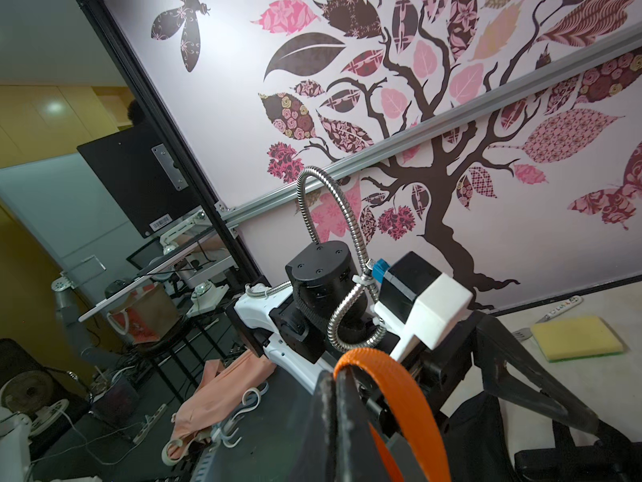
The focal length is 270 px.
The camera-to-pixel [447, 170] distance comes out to 55.4 centimetres.
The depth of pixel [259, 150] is 59.5 centimetres.
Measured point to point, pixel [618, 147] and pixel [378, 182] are 46.6 centimetres apart.
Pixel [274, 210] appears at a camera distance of 65.6 centimetres.
